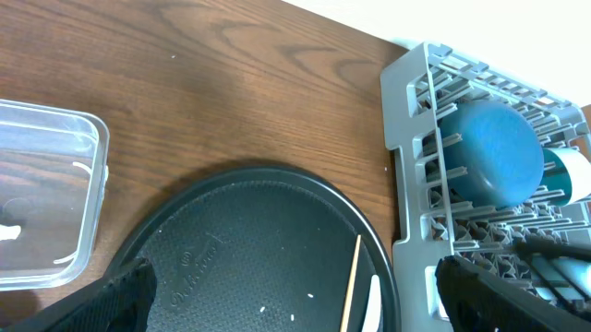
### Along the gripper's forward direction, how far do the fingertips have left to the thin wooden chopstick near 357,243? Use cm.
~26.3 centimetres.

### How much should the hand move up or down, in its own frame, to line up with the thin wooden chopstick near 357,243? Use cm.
21.4 centimetres down.

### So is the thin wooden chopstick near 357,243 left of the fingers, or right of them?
Right.

